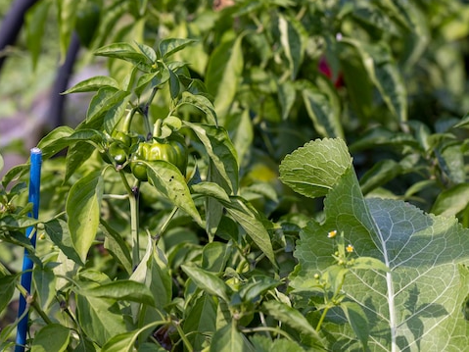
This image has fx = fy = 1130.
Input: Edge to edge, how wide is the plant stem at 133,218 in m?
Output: ~0.008 meters.
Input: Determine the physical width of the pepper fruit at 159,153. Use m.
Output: ~0.055 meters.
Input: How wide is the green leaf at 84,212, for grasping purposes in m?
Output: ~0.031 meters.
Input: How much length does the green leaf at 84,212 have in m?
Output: ~0.084 meters.
